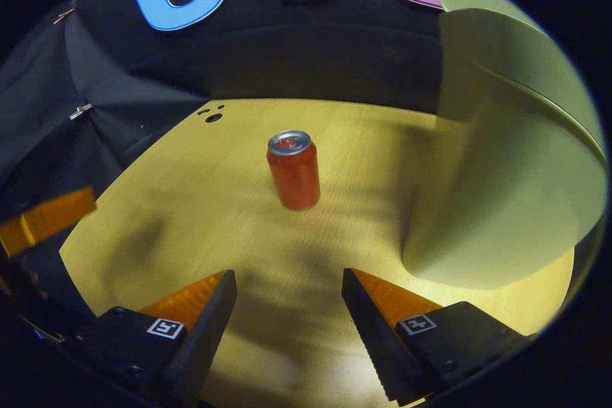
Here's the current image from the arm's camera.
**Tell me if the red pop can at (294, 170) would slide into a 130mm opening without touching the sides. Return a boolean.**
true

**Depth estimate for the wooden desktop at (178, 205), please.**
about 0.373m

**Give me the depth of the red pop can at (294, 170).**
about 0.259m

